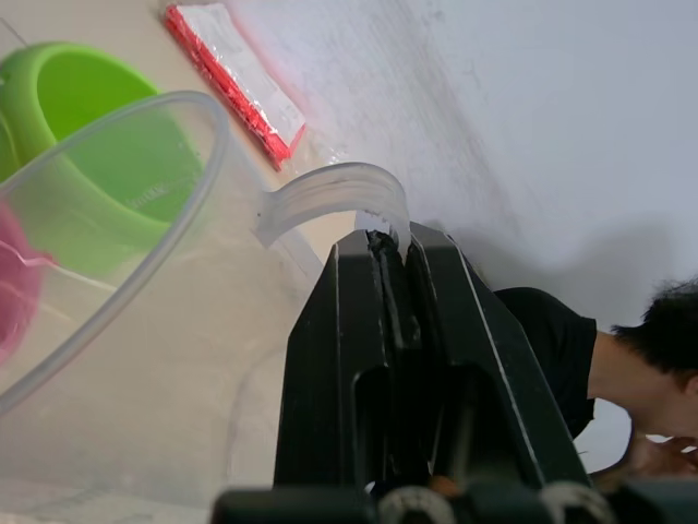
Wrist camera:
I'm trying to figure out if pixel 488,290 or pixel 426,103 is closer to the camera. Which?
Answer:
pixel 488,290
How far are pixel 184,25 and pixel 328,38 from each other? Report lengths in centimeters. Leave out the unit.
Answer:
20.6
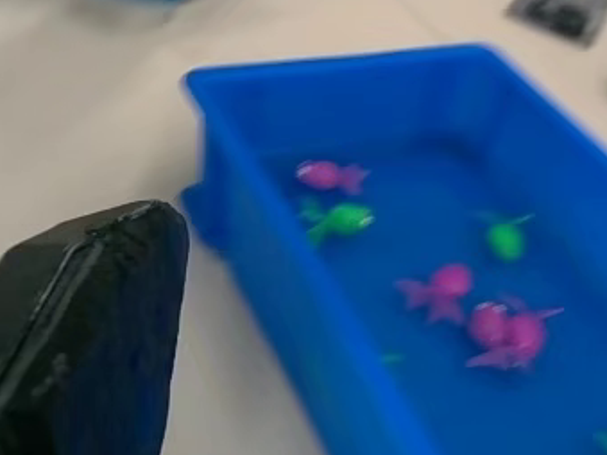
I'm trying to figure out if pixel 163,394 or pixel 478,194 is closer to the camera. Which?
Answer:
pixel 163,394
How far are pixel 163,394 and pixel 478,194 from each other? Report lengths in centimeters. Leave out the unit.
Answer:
33.9
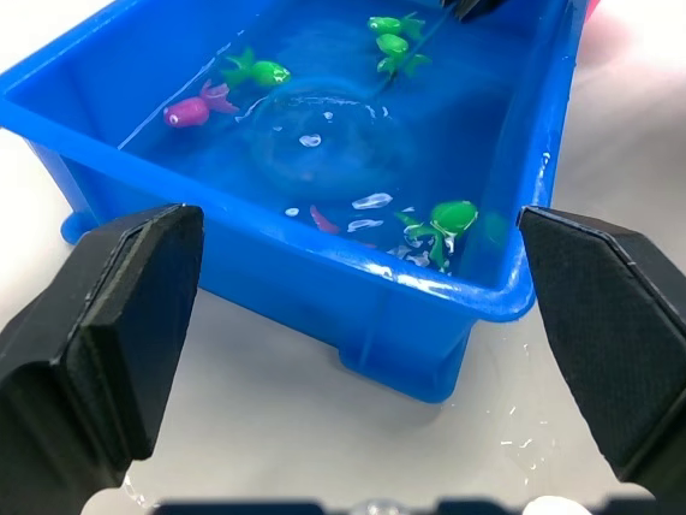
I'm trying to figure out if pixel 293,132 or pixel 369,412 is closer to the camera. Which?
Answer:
pixel 369,412
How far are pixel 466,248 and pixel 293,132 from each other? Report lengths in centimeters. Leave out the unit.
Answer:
10.7
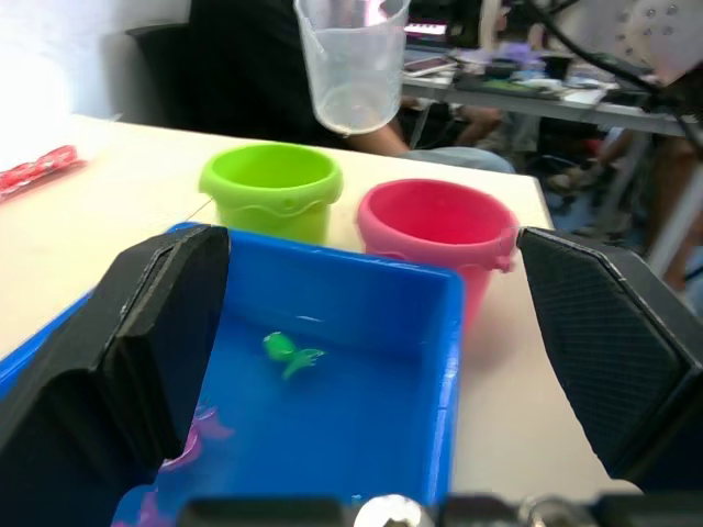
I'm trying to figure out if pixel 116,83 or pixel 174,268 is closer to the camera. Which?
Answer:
pixel 174,268
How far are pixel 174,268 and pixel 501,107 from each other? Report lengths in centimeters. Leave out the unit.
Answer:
113.7
